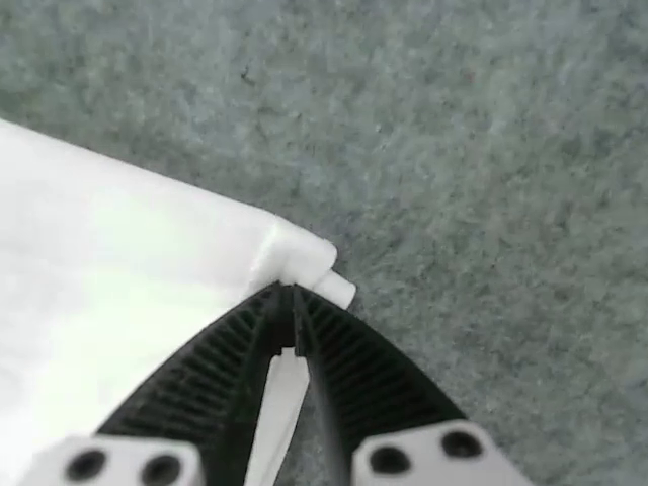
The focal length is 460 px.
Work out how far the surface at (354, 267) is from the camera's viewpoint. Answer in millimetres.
132 mm.
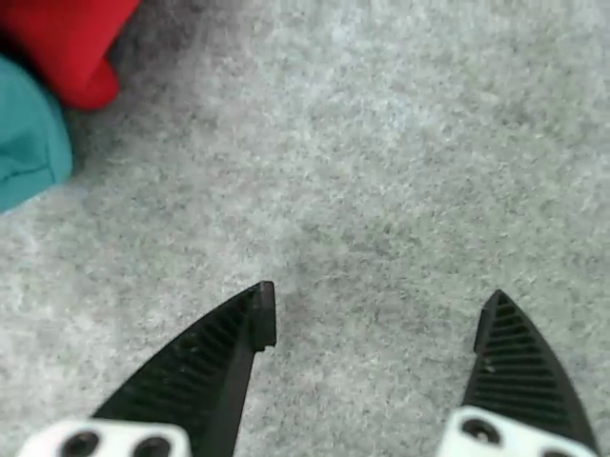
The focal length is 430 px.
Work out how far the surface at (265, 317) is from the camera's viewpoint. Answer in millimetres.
121 mm.
